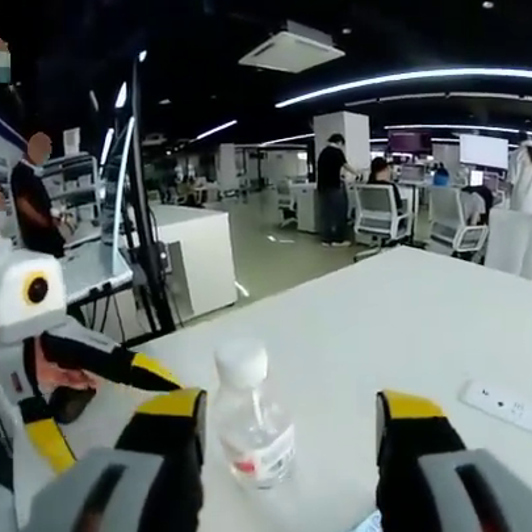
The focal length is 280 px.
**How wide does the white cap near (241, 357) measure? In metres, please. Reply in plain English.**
My estimate is 0.029 m.

